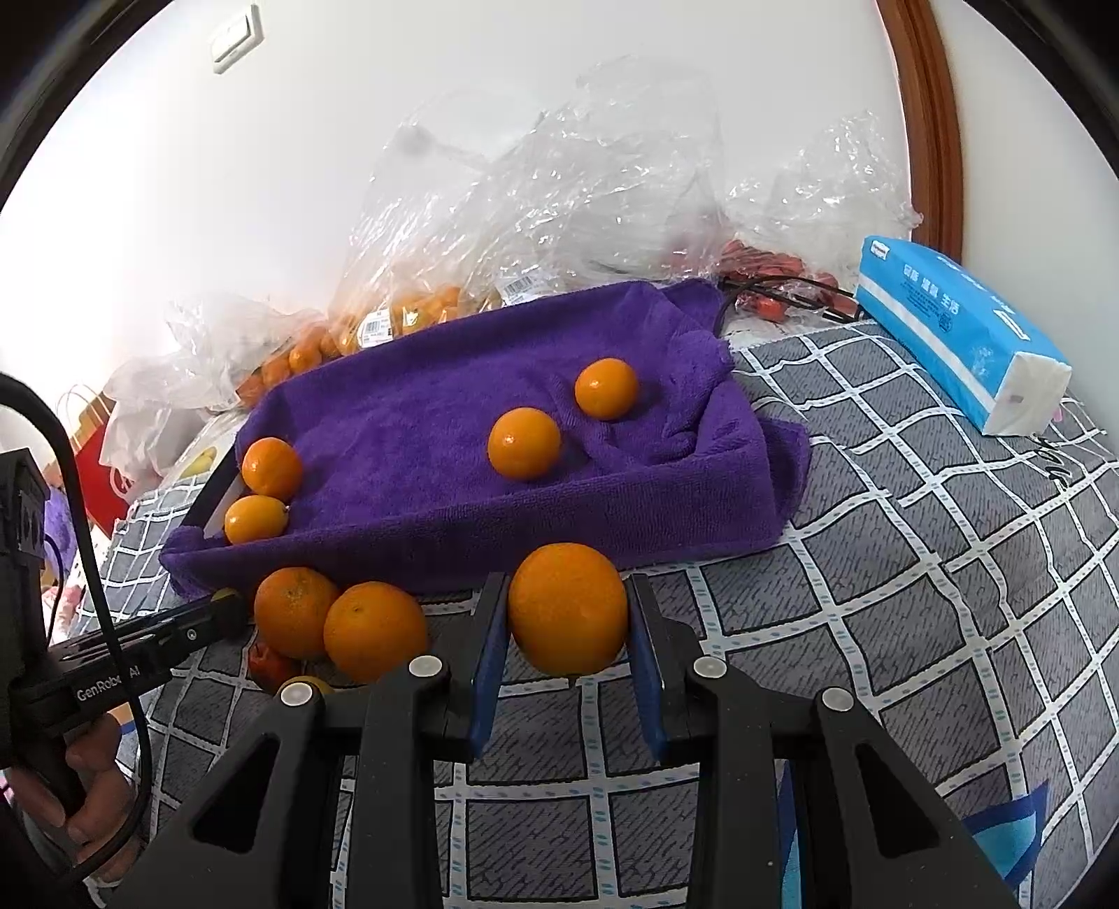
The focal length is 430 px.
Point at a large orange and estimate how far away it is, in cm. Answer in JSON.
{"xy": [568, 607], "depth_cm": 10.0}
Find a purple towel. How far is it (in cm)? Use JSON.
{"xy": [434, 420], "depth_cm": 26.2}
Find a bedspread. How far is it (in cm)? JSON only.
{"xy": [910, 560], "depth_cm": 11.6}
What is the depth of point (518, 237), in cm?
31.5
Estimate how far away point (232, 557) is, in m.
0.161
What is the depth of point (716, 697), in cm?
7.0
